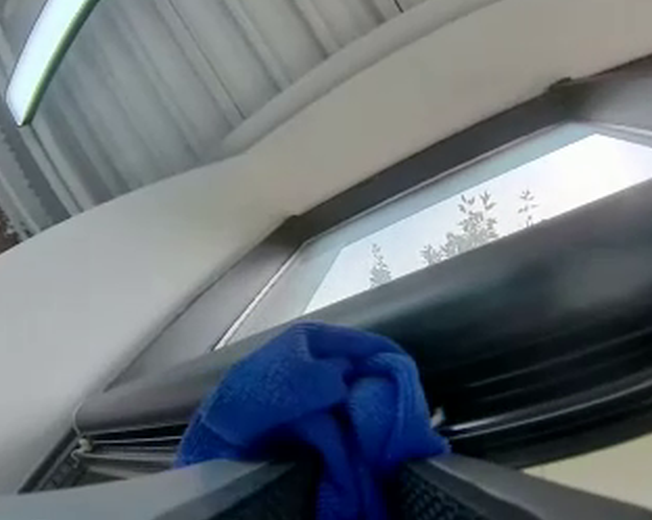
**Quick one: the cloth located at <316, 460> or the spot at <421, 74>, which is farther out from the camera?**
That's the spot at <421, 74>.

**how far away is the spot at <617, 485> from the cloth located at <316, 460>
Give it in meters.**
I'd say 0.146 m.

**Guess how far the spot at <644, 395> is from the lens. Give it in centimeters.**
Close to 6.6 cm.

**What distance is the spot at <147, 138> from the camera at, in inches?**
56.6 in.

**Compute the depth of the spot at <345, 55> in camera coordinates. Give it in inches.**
It's 37.9 in away.

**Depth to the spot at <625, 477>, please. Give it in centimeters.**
The spot at <625, 477> sits about 8.9 cm away.

